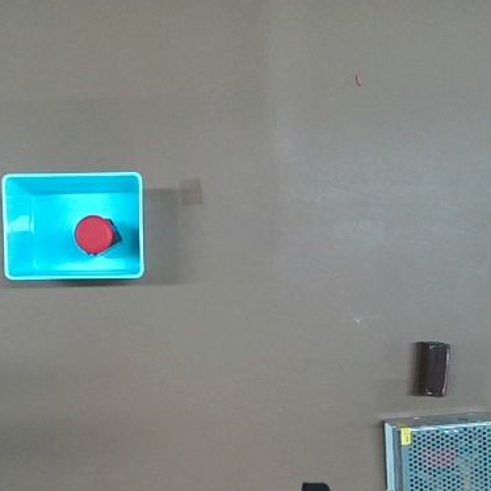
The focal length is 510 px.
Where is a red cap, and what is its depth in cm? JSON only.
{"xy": [93, 233], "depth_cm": 51.4}
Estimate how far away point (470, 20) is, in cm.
58.0
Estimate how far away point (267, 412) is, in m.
0.606
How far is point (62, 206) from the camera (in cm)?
59.3
